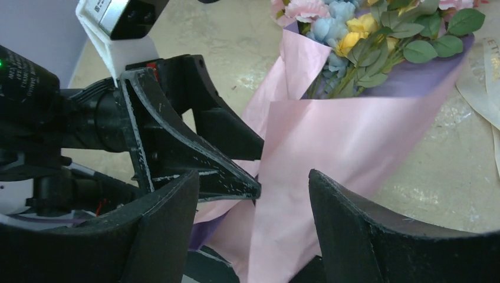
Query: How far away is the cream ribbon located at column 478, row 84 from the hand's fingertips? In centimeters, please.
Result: 41.4 cm
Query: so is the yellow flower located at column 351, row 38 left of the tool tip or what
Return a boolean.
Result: False
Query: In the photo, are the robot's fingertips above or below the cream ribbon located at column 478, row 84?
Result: Below
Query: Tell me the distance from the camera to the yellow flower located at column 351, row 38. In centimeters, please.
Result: 38.0 cm
